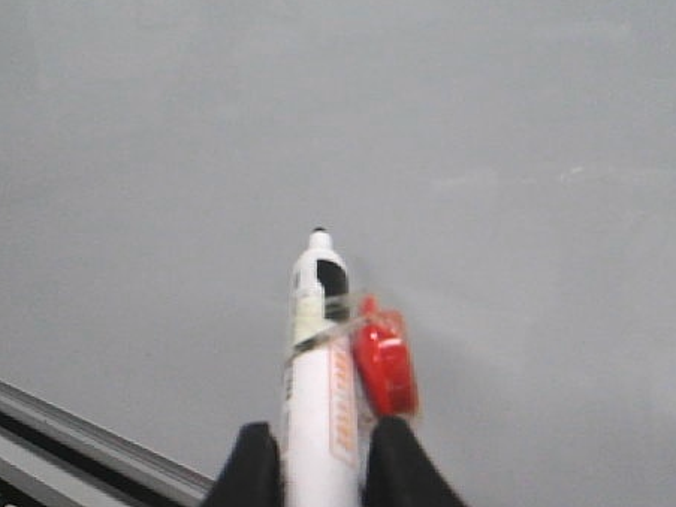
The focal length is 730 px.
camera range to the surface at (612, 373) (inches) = 7.9
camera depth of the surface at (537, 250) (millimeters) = 204
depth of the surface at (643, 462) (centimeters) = 20.2
